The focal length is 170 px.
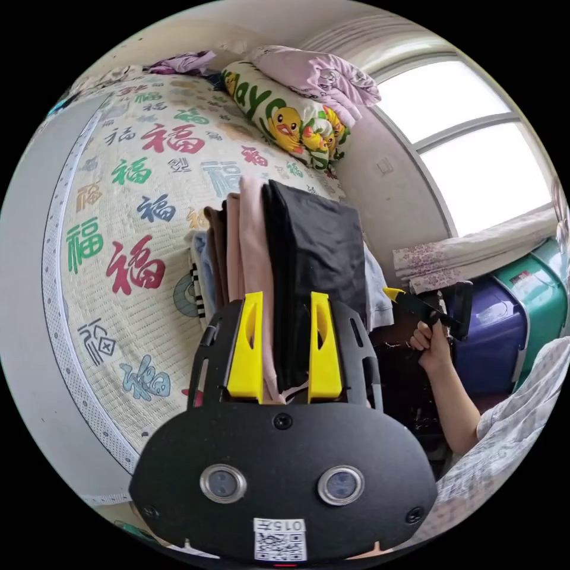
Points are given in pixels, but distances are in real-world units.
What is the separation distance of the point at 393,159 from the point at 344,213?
36.22 inches

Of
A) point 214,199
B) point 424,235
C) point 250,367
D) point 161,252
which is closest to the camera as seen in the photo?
point 250,367

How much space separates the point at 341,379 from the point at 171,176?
50.9cm

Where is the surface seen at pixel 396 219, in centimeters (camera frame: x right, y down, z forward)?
(69.4, -44.1, 87.6)

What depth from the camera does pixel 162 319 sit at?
24.2cm

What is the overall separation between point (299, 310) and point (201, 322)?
0.605 feet

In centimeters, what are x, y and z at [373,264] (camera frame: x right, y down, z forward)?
(28.5, -8.2, 50.9)

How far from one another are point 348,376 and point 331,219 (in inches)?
12.69

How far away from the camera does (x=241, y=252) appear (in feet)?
0.762

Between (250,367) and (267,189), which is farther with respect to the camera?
(267,189)

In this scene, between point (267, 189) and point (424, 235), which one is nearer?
point (267, 189)

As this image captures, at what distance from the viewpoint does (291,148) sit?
66.1cm

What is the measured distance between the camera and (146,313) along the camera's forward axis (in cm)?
22.5

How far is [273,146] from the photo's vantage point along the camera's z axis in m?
0.647

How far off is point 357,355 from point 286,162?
88.1 centimetres

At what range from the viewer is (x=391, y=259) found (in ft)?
3.170

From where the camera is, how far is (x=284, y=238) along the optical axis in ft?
0.779

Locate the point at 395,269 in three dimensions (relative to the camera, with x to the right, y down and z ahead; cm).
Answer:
(61.4, -11.3, 82.6)

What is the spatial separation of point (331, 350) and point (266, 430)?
0.047 metres

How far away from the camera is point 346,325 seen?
0.295ft

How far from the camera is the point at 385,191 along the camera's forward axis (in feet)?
2.814

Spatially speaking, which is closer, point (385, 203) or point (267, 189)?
point (267, 189)

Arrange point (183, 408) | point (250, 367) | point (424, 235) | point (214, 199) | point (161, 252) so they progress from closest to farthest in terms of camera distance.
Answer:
point (250, 367), point (183, 408), point (161, 252), point (214, 199), point (424, 235)
